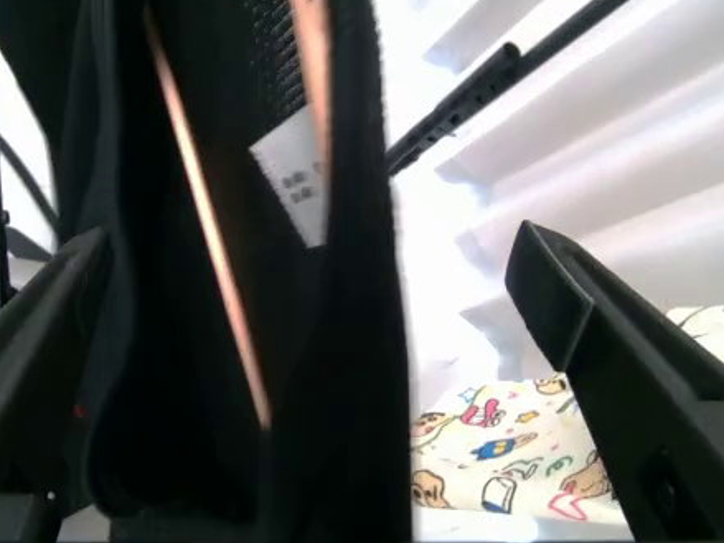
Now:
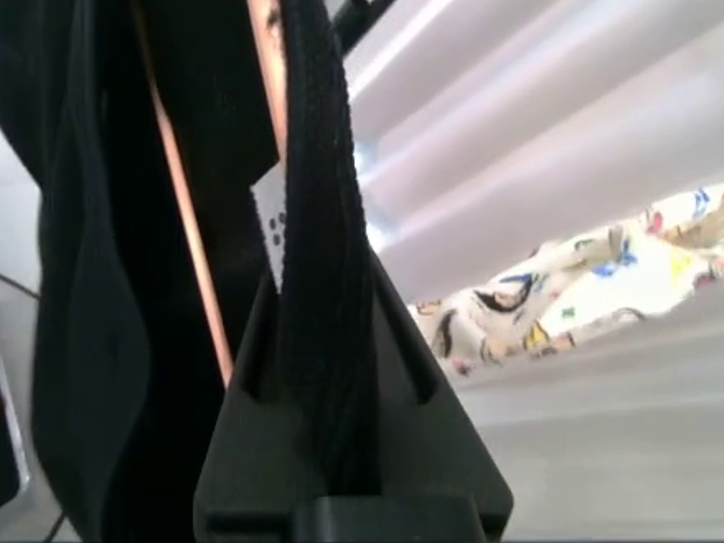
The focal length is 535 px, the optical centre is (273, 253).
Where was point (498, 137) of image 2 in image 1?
[633, 199]
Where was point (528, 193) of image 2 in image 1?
[662, 264]
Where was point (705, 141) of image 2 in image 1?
out of view
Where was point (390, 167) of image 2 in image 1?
[502, 214]
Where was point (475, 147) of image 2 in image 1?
[604, 206]
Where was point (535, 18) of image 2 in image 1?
[694, 77]
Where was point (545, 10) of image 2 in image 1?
[707, 69]
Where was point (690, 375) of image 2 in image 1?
out of view
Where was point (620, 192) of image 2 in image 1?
out of view
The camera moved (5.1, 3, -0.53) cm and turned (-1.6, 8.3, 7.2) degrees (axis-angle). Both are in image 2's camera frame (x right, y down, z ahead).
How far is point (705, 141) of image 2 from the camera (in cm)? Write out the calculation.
Same point in image 1: out of view, so can't triangulate
Depth ≈ 77.1 cm
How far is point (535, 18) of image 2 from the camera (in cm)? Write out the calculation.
Same point in image 1: (694, 77)
Lens distortion: too large to triangulate
Depth ≈ 98.6 cm
